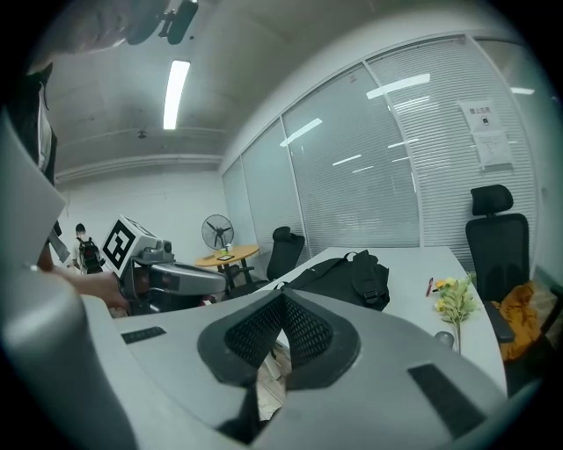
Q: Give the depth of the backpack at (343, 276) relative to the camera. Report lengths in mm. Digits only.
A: 477
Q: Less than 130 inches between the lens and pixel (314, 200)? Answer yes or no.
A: yes
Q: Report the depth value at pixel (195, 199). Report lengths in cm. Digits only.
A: 273.5
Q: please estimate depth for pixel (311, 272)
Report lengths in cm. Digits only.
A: 54.1
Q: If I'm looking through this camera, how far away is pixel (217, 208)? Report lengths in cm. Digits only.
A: 298.1
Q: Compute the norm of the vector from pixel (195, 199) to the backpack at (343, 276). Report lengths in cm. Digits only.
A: 327.2
